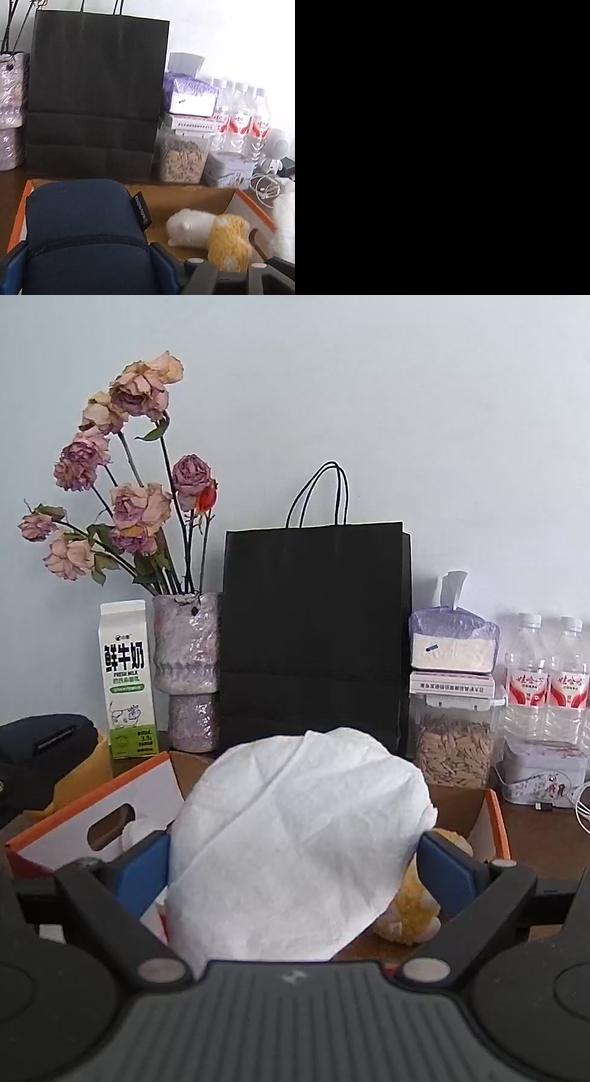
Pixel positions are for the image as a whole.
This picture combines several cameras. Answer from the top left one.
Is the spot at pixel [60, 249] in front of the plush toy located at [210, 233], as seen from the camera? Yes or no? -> yes
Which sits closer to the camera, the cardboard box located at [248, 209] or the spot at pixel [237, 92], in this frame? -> the cardboard box located at [248, 209]
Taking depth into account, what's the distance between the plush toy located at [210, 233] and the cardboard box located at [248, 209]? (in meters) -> about 0.084 meters
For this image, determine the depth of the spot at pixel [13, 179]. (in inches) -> about 20.1 inches
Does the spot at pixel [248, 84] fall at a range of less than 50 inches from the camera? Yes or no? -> yes
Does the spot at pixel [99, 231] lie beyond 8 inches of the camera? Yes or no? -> no
